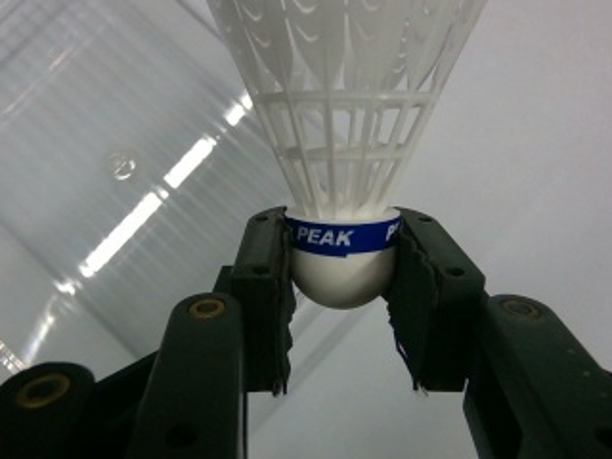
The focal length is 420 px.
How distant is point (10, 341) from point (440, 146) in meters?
0.276

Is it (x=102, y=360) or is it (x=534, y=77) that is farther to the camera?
(x=534, y=77)

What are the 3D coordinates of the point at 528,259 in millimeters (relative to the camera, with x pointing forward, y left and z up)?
(247, -132, -18)

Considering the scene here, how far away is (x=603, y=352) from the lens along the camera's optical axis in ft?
0.801

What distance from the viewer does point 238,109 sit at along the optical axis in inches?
9.75

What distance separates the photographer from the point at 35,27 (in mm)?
246

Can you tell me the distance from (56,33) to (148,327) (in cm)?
18.5

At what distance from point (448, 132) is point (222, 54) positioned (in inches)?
5.68

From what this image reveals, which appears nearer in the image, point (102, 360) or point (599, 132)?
point (102, 360)

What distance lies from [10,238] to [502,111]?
302 mm

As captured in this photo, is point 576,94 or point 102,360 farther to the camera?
point 576,94

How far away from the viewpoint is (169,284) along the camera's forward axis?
23.9 cm

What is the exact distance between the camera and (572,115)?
25.5cm

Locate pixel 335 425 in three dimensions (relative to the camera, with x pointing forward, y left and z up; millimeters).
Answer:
(236, -17, -112)

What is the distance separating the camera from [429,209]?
248mm

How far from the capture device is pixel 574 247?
0.816ft

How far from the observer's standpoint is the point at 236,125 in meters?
0.247
